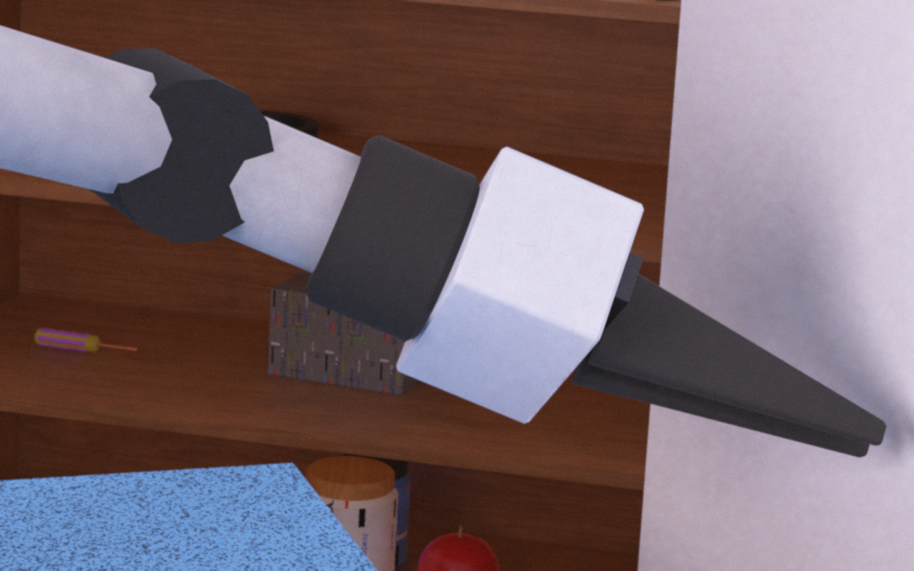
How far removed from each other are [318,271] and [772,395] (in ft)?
0.590

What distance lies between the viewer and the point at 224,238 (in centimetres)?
225.8

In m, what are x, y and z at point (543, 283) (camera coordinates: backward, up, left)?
(-0.863, 0.001, -0.031)

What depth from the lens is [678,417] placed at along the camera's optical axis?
115.9 centimetres

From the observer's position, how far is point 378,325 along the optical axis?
35.45 inches

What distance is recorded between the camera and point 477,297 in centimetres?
86.1

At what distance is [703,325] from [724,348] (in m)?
0.012

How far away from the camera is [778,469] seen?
3.469 feet

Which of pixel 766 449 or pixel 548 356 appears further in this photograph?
pixel 766 449

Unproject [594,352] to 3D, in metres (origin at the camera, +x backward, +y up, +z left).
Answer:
(-0.900, -0.025, -0.052)

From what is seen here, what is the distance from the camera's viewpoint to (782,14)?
1038 millimetres

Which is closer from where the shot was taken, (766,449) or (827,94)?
(827,94)

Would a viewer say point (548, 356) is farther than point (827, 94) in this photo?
No

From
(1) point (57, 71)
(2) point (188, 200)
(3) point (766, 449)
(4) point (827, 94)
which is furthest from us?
(3) point (766, 449)

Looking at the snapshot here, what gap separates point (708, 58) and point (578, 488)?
116.8cm

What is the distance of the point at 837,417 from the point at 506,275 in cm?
15.0

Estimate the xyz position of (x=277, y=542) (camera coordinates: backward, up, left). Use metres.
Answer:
(-1.023, -0.110, 0.077)

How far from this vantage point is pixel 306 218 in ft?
2.901

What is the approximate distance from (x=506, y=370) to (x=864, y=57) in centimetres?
20.2

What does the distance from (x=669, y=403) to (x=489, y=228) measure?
0.366 ft

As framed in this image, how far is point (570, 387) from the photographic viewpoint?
2114 mm

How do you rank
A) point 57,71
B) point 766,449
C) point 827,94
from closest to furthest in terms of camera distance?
point 57,71, point 827,94, point 766,449

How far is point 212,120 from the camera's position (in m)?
0.872
